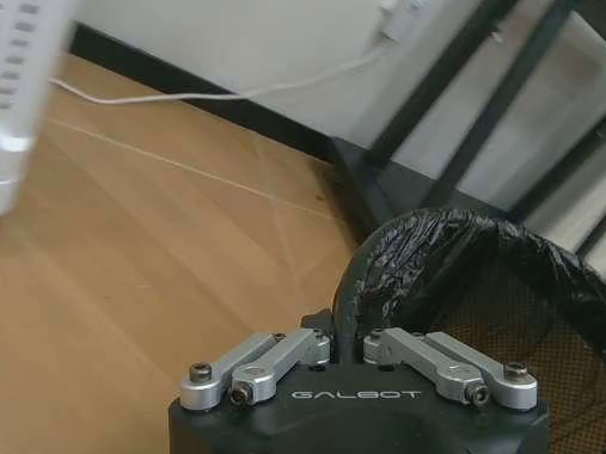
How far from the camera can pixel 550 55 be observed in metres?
1.058

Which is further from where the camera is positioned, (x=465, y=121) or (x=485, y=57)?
(x=465, y=121)

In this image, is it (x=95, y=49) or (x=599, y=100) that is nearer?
(x=95, y=49)

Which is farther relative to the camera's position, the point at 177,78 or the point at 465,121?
the point at 465,121

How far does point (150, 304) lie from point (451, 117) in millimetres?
861

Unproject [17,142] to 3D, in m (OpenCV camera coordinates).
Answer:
(-0.237, -0.070, 0.394)

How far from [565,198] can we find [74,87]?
119.6 centimetres

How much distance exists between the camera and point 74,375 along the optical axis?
427 mm

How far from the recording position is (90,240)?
0.550m

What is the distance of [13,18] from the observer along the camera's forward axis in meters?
0.324

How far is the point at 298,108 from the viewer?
1009 mm

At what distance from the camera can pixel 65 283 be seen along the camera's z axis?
1.606 feet

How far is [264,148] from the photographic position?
0.980 m

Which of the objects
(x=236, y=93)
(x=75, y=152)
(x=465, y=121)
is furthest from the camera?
(x=465, y=121)

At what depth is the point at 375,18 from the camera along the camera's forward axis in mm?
912

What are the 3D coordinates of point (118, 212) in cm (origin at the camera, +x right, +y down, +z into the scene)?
(-23.6, -1.9, 61.1)

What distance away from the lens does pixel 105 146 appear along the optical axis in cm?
69.5

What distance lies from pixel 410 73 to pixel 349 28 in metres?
0.182

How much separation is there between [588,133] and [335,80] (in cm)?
65.6

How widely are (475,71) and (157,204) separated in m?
0.774

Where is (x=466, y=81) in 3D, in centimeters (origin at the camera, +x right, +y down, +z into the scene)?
(37.5, -33.3, 105.8)

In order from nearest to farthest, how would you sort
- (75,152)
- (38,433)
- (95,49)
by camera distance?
(38,433) → (75,152) → (95,49)

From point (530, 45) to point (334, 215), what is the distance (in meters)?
0.452
